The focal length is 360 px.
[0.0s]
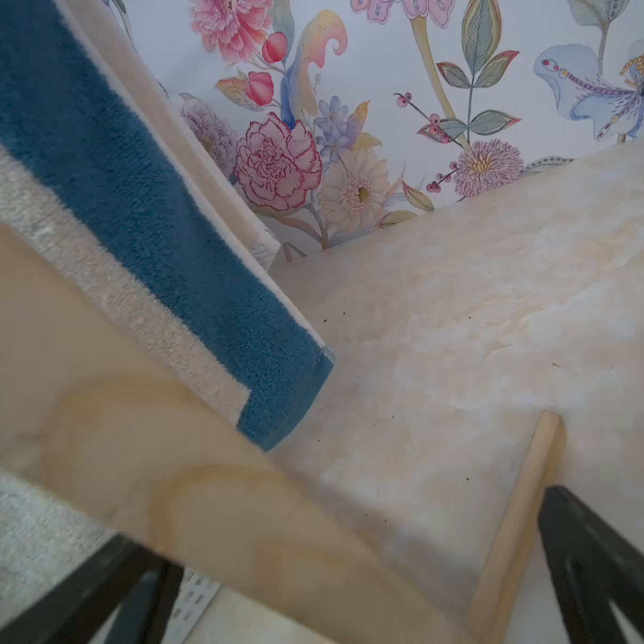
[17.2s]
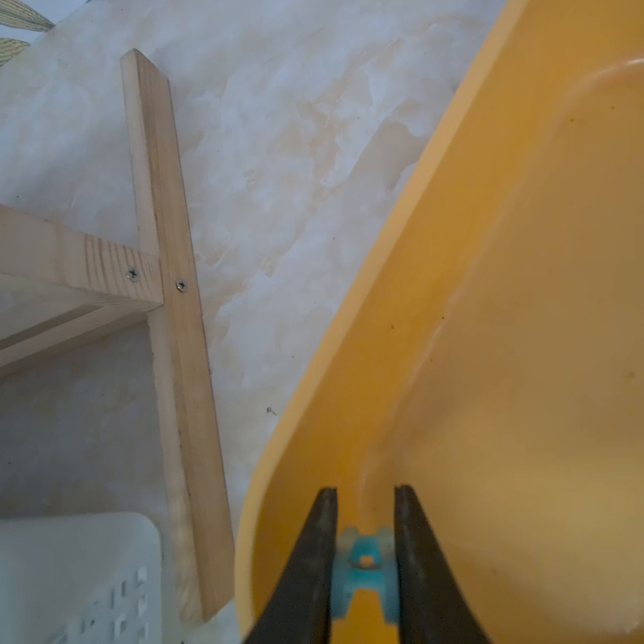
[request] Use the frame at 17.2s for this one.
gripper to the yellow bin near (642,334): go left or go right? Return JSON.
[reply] {"estimate": "right"}
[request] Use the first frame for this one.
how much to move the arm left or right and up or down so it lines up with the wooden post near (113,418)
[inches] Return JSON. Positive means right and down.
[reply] {"right_in": -1.7, "down_in": -1.8}
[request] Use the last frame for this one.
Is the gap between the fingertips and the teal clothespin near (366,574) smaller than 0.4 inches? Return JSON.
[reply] {"estimate": false}
